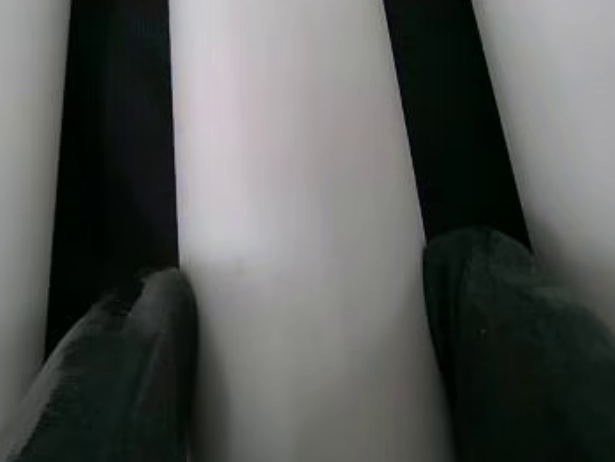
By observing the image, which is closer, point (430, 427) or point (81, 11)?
point (430, 427)

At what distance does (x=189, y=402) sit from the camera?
0.285 ft

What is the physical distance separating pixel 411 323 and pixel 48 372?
0.043m

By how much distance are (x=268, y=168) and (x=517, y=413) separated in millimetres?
42

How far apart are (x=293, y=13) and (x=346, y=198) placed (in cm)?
2.7

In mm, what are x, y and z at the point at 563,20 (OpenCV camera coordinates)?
(34, -29, 99)

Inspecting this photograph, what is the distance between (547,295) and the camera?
7.6cm

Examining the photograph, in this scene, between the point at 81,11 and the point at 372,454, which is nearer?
the point at 372,454

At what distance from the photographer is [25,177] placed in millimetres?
101

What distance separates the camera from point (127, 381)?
0.066 metres

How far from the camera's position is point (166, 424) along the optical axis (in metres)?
0.074

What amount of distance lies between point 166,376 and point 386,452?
0.027 meters

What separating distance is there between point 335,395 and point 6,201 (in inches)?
2.10

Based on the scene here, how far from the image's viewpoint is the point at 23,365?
9.2cm

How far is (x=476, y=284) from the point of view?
0.082 metres

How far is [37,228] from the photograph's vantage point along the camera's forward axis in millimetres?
102

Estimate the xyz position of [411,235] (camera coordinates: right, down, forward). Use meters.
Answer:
(0.013, 0.001, 0.095)

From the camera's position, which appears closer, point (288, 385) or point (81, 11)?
point (288, 385)

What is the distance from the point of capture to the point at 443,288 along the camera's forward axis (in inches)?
3.51

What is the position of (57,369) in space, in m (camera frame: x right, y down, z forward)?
(-0.025, 0.014, 0.069)
